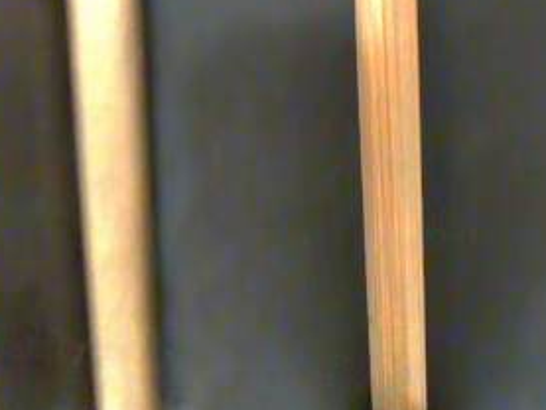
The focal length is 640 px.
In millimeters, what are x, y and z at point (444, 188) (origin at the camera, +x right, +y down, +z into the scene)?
(24, -2, 85)

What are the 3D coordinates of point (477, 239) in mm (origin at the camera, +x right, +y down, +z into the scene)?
(29, 5, 86)

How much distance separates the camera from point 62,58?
0.291 feet

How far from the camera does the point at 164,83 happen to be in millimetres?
88

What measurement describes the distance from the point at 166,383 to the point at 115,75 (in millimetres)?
44

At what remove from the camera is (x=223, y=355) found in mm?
96

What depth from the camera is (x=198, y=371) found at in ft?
0.32

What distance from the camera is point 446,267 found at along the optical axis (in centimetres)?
8.8

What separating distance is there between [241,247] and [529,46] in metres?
0.05

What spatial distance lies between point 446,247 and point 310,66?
0.03m

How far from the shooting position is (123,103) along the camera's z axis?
0.281 feet

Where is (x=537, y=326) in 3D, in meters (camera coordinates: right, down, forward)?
(0.038, 0.018, 0.088)

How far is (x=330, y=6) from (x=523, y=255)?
0.140ft

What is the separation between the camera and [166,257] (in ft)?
0.30

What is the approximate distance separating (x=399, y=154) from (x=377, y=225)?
0.01 metres

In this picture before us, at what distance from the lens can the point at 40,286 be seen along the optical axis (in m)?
0.09

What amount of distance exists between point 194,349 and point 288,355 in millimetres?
14

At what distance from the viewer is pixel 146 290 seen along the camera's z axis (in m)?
0.09
